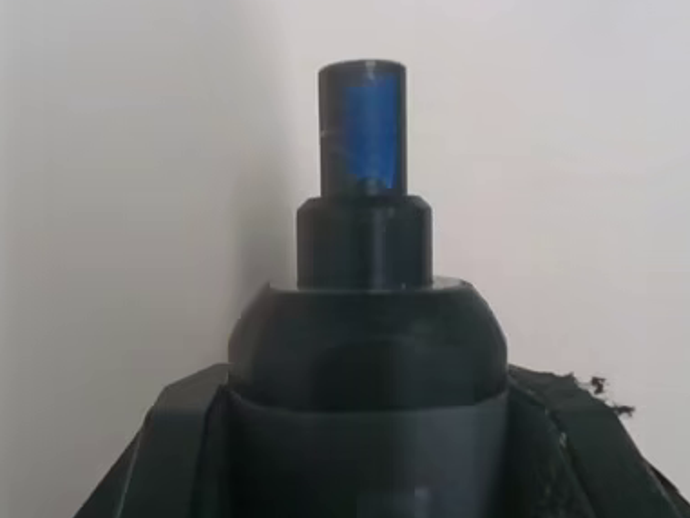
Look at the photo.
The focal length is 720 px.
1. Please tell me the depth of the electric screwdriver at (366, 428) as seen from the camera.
0.072 metres
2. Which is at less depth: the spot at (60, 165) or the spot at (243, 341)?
the spot at (243, 341)
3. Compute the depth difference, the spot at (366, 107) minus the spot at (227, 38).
-0.067 metres
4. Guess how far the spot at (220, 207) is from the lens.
0.138 metres
